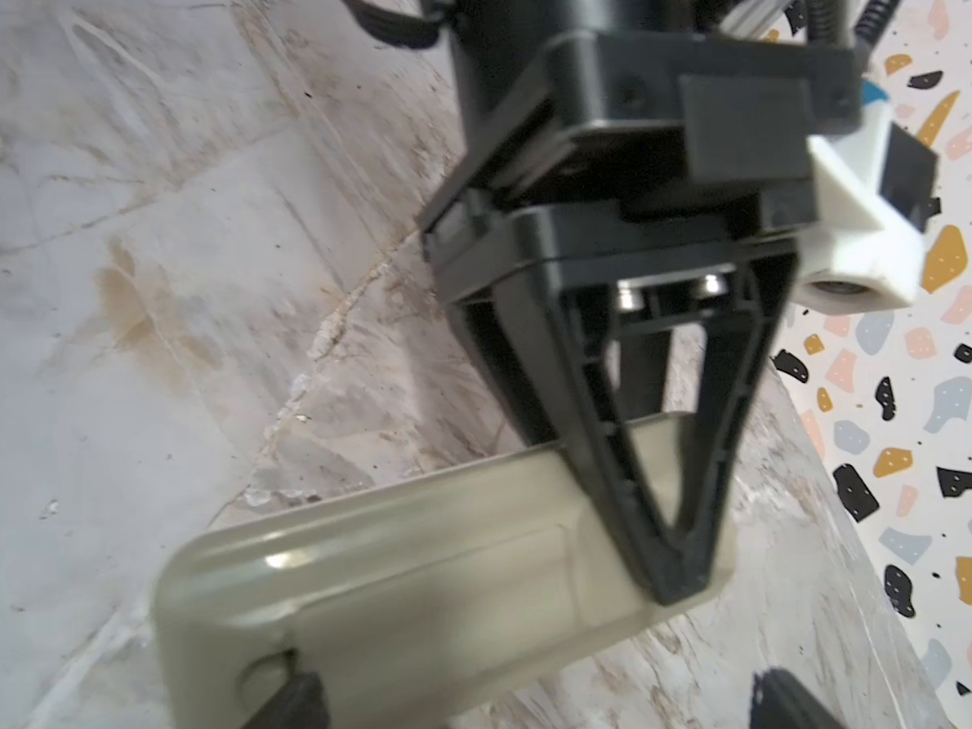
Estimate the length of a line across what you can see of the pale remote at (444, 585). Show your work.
Physical span ≈ 4.6 cm
Opposite edges: (416, 478), (476, 707)
Span in pixels = √((476 − 416)² + (707 − 478)²) = 237 px
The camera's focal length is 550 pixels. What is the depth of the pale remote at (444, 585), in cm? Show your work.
Distance = focal length × physical span / span in pixels = 550 × 4.6 / 237 = 10.7 cm
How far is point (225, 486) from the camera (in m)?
0.19
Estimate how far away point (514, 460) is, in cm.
12.5
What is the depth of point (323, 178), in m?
0.29
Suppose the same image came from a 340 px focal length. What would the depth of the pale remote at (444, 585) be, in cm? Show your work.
Distance = focal length × physical span / span in pixels = 340 × 4.6 / 237 = 6.6 cm
